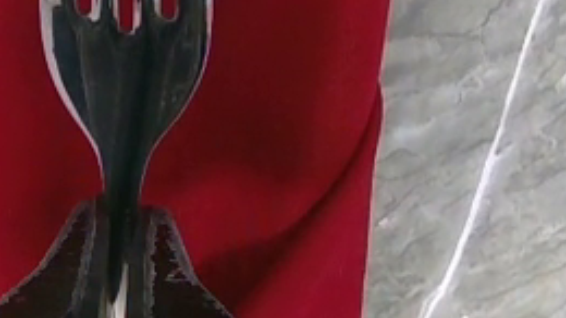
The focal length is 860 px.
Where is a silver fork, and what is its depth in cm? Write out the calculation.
Location: (127, 79)
Edges: (43, 38), (210, 30)
Apparent size = √((210 - 43)² + (38 - 30)²) = 167 px
Actual size ≈ 2.6 cm
Distance from the camera = focal length · actual size / apparent size = 860 · 2.6 / 167 = 13.4 cm
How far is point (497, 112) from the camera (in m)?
0.191
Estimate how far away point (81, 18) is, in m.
0.129
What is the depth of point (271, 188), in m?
0.181
